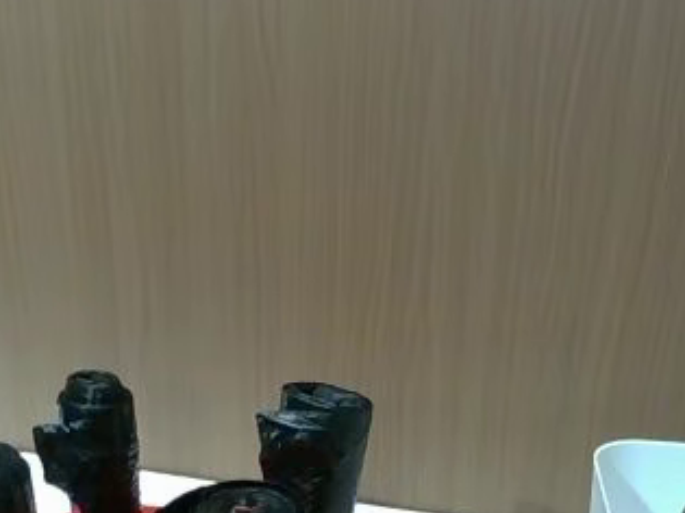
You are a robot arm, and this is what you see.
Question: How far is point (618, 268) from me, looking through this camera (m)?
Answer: 0.55 m

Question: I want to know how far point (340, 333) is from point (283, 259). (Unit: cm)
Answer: 6 cm

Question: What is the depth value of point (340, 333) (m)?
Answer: 0.60 m

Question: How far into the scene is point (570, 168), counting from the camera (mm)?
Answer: 544 mm

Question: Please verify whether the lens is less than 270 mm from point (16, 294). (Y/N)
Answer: N

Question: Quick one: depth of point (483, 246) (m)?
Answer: 0.57 m

